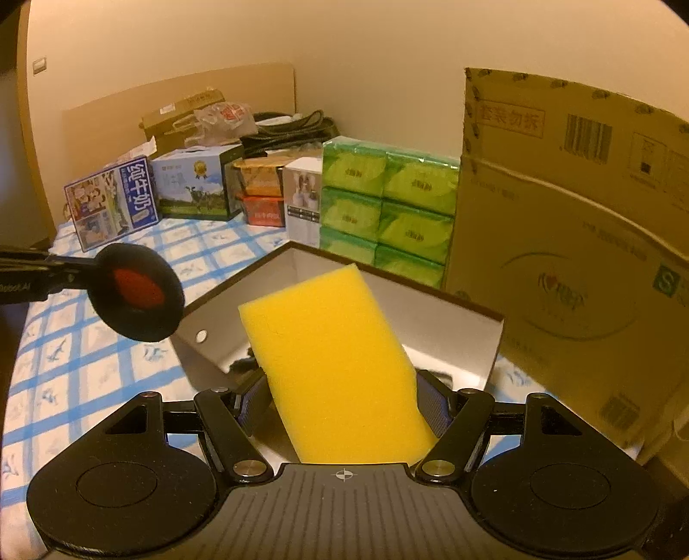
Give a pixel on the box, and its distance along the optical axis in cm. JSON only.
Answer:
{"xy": [452, 297], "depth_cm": 39.4}

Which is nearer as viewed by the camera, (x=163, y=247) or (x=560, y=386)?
(x=560, y=386)

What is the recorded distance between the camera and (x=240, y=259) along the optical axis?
696mm

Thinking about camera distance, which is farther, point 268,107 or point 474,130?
point 268,107

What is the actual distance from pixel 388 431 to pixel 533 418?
0.064 m

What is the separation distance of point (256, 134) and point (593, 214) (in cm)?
134.9

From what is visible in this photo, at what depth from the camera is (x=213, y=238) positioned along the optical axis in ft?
2.556

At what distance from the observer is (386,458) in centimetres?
11.6

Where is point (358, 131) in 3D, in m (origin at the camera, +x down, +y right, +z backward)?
(-0.761, 0.070, -1.354)

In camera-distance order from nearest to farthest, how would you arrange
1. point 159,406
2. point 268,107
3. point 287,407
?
1. point 159,406
2. point 287,407
3. point 268,107

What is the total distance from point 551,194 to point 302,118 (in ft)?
4.649

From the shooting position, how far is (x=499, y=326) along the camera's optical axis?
365 millimetres

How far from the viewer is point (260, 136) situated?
126.2 cm

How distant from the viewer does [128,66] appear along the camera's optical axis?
3.432 ft

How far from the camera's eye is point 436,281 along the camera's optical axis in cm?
54.0

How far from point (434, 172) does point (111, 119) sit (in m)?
1.614

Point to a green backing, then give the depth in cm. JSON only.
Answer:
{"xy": [332, 362], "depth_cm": 13.5}

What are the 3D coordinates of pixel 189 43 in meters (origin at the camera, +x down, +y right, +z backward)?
(-1.340, -0.816, -1.164)

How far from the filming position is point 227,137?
118.8cm
